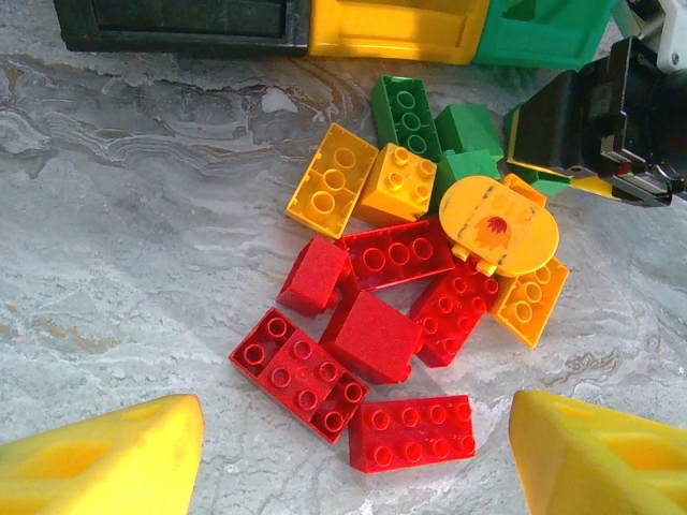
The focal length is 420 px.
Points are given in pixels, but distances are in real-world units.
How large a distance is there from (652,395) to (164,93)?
0.381 metres

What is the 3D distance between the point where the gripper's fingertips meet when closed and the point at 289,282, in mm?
119

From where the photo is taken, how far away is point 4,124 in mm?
200

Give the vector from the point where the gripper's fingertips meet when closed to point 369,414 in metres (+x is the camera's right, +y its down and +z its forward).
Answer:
(0.009, 0.040, 0.109)

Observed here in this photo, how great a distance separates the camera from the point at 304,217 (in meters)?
0.217

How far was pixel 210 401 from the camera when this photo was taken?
0.198 metres

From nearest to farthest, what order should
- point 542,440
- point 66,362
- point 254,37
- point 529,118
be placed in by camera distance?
1. point 542,440
2. point 66,362
3. point 254,37
4. point 529,118

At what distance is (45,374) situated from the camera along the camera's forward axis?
0.178 m

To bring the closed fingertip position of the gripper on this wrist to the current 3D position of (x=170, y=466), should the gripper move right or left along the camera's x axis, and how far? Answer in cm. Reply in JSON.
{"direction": "left", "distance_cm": 3.5}

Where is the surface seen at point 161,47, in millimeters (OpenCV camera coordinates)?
(-96, -107, 213)

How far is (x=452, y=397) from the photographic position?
0.223 metres

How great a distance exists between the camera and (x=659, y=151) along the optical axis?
0.216m

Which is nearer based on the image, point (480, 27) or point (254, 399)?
point (254, 399)

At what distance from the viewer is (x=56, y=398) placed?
0.177 metres

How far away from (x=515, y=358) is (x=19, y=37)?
13.08 inches

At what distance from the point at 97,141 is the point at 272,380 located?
15.0cm

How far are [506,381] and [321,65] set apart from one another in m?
0.236

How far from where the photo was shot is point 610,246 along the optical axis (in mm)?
331

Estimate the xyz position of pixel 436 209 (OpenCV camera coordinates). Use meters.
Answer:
(0.051, -0.028, 0.247)

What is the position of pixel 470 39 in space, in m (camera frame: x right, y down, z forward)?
(0.081, -0.146, 0.278)

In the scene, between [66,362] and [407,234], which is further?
[407,234]

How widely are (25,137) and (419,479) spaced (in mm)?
263

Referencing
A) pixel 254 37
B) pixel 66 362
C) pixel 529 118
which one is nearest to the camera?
pixel 66 362

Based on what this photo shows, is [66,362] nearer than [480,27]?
Yes

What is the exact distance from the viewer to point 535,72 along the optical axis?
36.0 centimetres

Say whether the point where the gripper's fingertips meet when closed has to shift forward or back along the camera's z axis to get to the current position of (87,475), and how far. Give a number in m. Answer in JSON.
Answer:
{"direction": "back", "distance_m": 0.034}

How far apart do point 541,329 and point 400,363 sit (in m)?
0.103
